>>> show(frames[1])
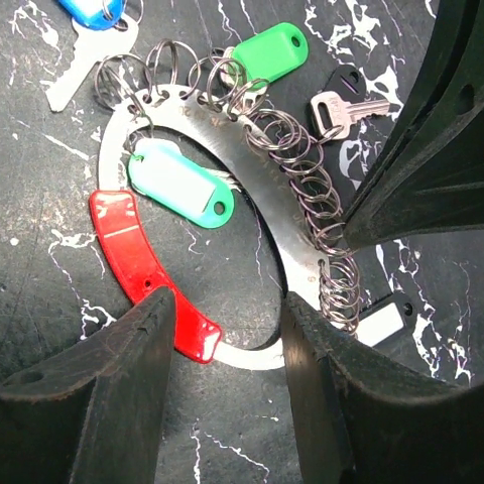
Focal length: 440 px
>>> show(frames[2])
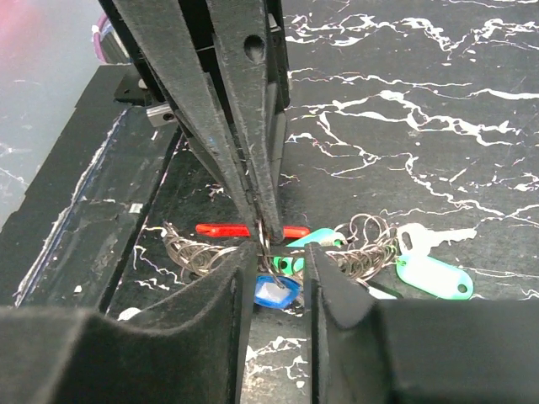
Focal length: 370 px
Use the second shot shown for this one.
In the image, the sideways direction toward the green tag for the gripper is right.
